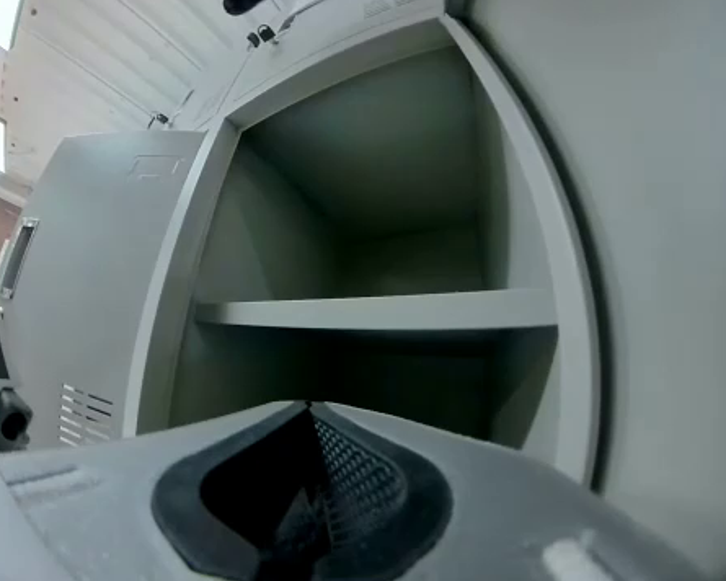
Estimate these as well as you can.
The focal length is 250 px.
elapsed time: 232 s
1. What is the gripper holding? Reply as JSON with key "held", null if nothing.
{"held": null}
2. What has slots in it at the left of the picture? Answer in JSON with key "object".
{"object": "grey metal door"}
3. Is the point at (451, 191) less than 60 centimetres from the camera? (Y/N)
Y
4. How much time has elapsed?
232 seconds have elapsed.
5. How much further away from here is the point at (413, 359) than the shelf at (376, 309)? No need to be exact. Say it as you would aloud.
Thirty-one centimetres
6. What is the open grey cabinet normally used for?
Storing things
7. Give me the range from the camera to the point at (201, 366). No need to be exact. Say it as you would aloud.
Twenty centimetres
